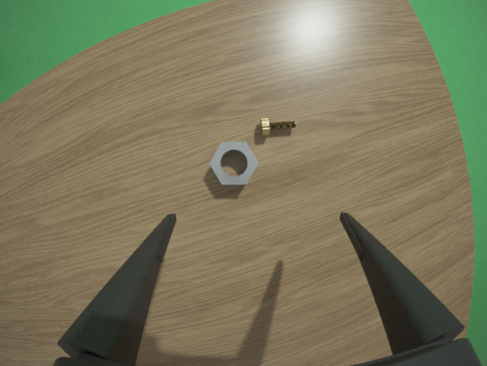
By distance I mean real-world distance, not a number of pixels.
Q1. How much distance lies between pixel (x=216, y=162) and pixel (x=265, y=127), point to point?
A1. 4.6 centimeters

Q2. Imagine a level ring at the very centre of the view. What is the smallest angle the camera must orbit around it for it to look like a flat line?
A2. 86 degrees

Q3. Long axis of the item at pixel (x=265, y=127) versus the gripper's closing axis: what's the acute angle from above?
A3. 6 degrees

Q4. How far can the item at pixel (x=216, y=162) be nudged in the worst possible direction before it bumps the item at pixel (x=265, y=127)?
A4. 1.5 centimeters

